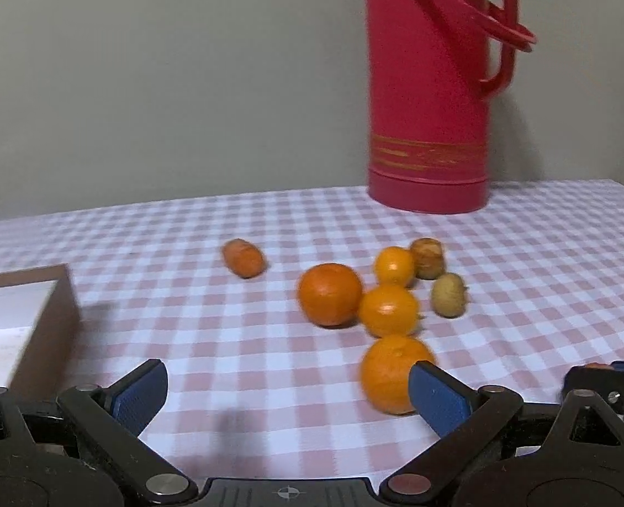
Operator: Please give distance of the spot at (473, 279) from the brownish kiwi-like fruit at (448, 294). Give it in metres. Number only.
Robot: 0.067
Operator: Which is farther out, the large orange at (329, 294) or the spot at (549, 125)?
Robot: spot at (549, 125)
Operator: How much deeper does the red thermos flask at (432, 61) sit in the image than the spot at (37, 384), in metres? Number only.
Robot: 0.205
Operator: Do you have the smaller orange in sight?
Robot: yes
